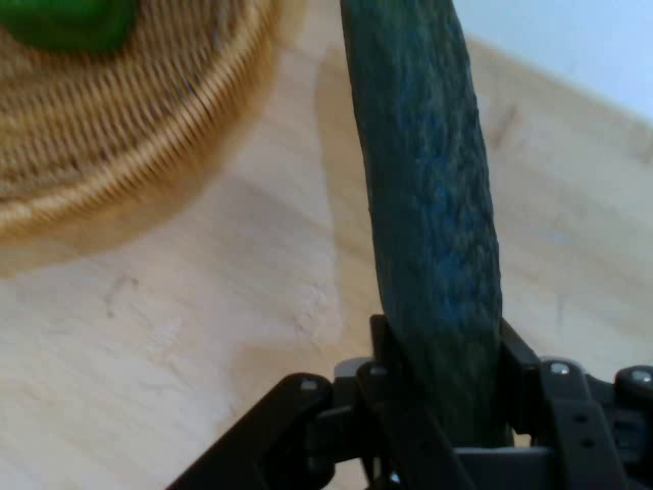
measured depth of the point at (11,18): 0.301 m
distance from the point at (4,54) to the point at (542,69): 0.287 m
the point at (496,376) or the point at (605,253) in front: The point at (496,376)
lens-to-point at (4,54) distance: 0.341 m
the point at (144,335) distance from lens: 0.302 m
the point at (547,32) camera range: 0.321 m
